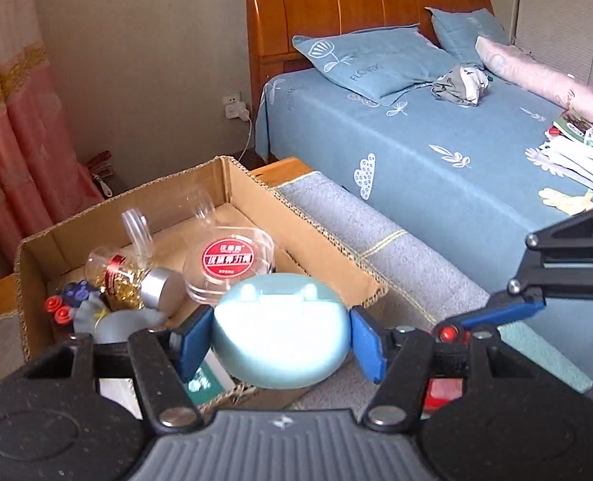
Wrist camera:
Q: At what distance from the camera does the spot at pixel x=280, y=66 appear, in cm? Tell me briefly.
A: 119cm.
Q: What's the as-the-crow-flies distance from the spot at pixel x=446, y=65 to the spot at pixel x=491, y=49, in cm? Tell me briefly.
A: Around 41cm, point to point.
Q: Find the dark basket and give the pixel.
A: I don't see a dark basket.
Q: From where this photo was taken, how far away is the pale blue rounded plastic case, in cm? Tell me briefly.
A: The depth is 13cm.
